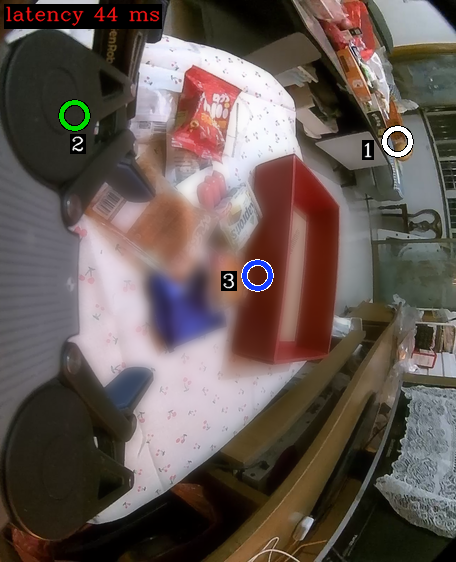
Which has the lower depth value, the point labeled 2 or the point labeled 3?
point labeled 2
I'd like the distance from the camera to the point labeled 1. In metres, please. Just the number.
1.334
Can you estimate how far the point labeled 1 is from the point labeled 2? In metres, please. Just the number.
2.142
